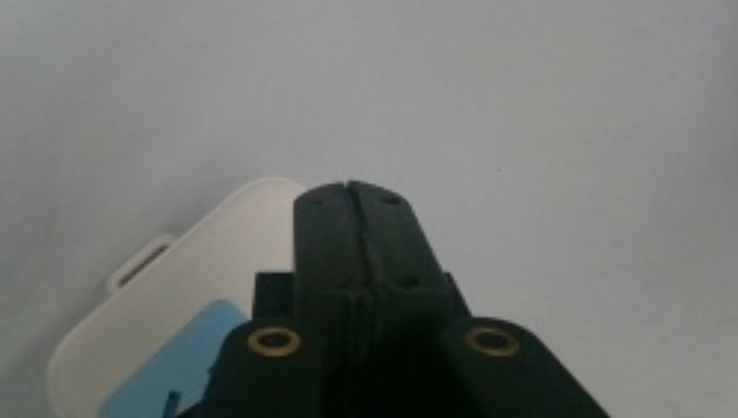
The spot at 229,131 — depth?
(1) 182 millimeters (2) 125 millimeters
(1)
Any idea how far the spot at 197,170 is from the spot at 573,339?
(1) 897 millimeters (2) 115 millimeters (3) 229 millimeters (4) 453 millimeters
(2)
Verify: the spot at 706,185 has smaller depth from the camera than the spot at 573,339.
(1) No (2) Yes
(1)
Please compute the straight-line distance between the spot at 706,185 and the spot at 102,203.
(1) 89 millimeters (2) 42 millimeters (3) 189 millimeters
(3)
From this vantage point, how far off is the spot at 197,170?
(1) 175 millimeters (2) 516 millimeters (3) 300 millimeters
(1)
distance from the spot at 229,131 to the spot at 371,188?
(1) 55 millimeters (2) 90 millimeters
(2)
